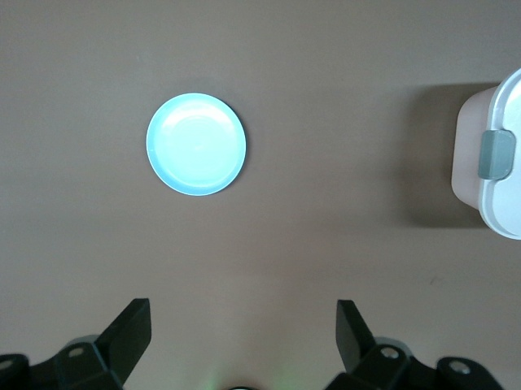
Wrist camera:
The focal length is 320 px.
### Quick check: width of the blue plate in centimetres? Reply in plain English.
That'd be about 18.3 centimetres.

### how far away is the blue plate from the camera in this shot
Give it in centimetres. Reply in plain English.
Approximately 58.7 centimetres.

